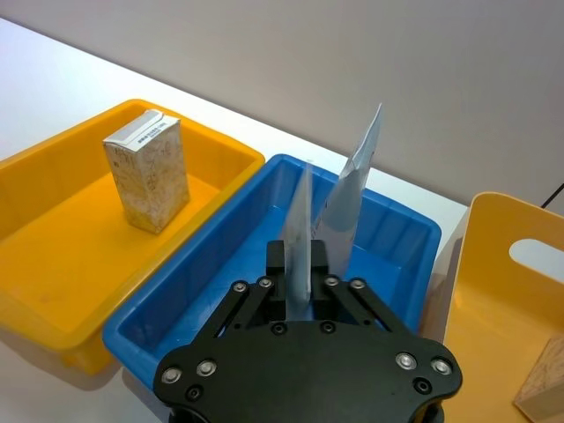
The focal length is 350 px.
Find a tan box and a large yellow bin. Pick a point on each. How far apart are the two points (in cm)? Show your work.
Tan box: at (144, 152), depth ≈ 27.5 cm
Large yellow bin: at (73, 257), depth ≈ 30.8 cm
Gap in the image plane ≈ 11.8 cm
Depth gap = 30.8 − 27.5 = 3.3 cm
Total distance = √(gap in the image plane² + depth gap²) = √(11.8² + 3.3²) = 12.3 cm
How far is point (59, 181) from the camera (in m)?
0.333
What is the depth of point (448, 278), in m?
0.242
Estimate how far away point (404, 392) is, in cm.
9.6
